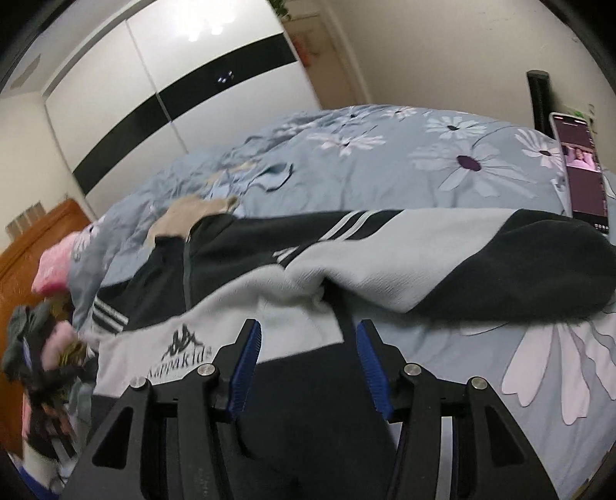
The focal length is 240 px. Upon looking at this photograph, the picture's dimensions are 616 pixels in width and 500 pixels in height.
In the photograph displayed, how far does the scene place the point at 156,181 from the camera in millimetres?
880

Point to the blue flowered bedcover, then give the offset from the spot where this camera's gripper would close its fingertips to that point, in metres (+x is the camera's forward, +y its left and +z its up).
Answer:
(347,173), offset (0.290, -0.074, 0.208)

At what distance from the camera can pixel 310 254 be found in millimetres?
224

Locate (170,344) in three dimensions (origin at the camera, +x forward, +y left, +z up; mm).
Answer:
(276, 190, -112)

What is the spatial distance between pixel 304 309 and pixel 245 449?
14.0 cm

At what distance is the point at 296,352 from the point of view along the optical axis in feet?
0.629

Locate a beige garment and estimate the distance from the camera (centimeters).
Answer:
[193, 212], 55.2 centimeters

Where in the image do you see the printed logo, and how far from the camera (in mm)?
(181,350), 253 mm

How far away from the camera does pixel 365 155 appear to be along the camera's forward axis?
1.516 feet

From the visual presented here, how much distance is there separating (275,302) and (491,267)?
0.211 m

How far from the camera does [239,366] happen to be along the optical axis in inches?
3.04

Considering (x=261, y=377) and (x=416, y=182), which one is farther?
(x=416, y=182)

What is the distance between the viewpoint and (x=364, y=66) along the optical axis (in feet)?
7.261

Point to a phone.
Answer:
(581,173)

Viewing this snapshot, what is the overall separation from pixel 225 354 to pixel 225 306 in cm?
19.1

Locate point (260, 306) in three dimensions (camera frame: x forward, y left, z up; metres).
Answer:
(0.248, 0.050, -0.046)

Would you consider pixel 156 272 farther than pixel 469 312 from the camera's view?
Yes

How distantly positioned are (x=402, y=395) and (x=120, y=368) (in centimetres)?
40.7

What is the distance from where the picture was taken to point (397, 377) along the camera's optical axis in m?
0.071

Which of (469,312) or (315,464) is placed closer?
(315,464)

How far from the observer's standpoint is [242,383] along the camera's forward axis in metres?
0.075

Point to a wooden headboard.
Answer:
[31, 239]
